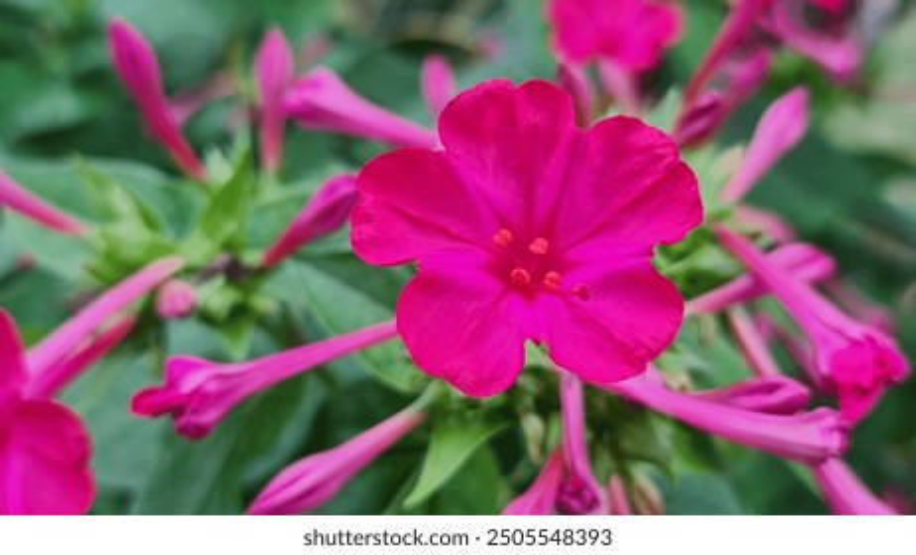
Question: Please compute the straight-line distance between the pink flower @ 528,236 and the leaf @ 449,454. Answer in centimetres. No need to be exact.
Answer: approx 2 centimetres

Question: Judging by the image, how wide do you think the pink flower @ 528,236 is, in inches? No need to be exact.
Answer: Just about 1 inch.

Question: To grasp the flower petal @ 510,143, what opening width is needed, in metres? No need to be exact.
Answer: roughly 0.01 metres

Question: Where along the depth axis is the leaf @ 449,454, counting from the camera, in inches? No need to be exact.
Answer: About 7 inches from the camera.

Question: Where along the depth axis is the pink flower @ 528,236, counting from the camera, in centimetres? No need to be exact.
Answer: Around 17 centimetres.

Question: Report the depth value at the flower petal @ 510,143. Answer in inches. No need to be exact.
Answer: It's roughly 6 inches from the lens.

